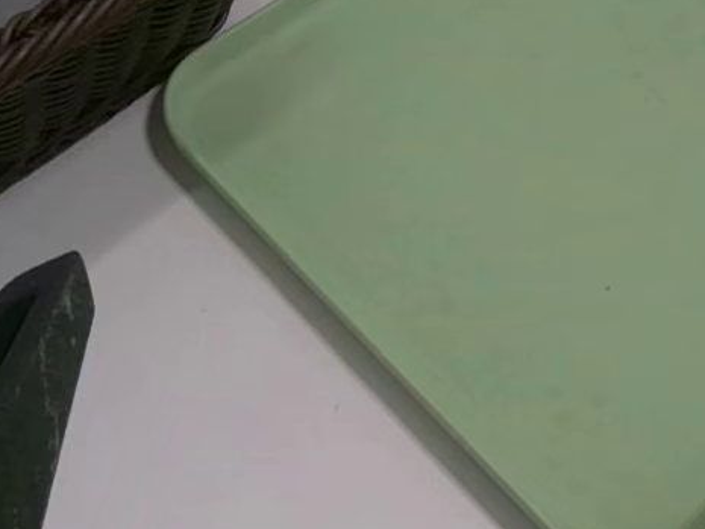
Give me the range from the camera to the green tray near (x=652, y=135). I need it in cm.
40.2 centimetres.

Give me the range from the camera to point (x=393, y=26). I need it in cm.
42.9 centimetres.

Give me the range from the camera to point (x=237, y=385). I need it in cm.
35.1 centimetres.

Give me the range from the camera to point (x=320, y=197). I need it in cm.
38.6 centimetres.

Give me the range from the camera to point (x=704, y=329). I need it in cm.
36.0 centimetres.

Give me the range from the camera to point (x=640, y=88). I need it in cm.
41.4 centimetres.

